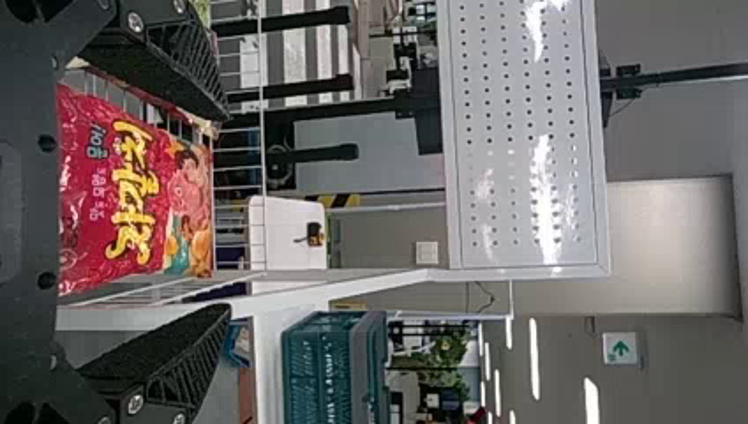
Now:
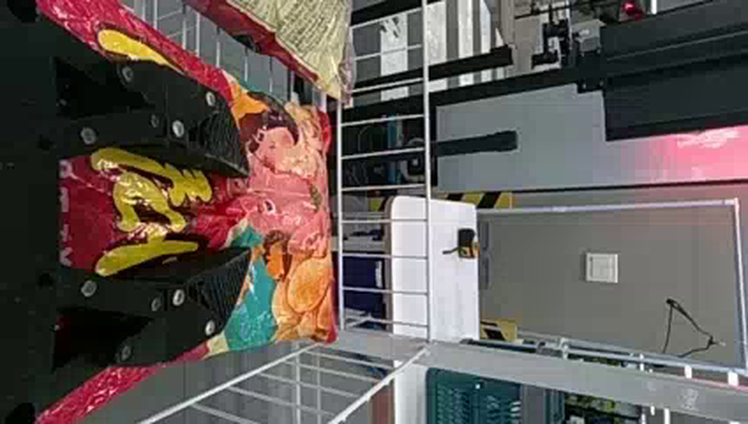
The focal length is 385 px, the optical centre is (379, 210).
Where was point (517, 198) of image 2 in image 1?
[363, 199]
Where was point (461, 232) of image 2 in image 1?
[310, 225]
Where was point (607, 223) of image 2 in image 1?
[429, 217]
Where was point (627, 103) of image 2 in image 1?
[429, 128]
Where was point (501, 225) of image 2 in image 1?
[350, 221]
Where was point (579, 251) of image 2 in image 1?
[410, 240]
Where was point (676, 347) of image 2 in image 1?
[473, 306]
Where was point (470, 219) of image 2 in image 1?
[318, 215]
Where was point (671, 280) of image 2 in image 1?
hidden
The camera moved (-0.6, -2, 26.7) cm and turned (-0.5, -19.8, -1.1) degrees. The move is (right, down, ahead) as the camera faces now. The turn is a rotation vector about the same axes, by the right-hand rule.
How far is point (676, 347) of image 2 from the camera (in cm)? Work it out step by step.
Match in image 1: (473, 306)
Lens distortion: small
With the camera's turn undone = (473, 306) rotated by (0.5, 19.8, 1.1) degrees = (631, 321)
Disparity in x = 631 - 676 = -45 px
Pixels from centre = 631 - 379 = 252 px
Depth = (focal length × move right - pixels from centre × move ahead) / disparity = (385 × (-0.6) - 252 × 26.7) / (-45) = (-231 - 6728.4) / (-45) = -6959.4 / (-45) = 154.7 cm
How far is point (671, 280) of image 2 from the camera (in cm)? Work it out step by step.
Match in image 1: hidden, so can't triangulate
Estimated depth ≈ 154.0 cm
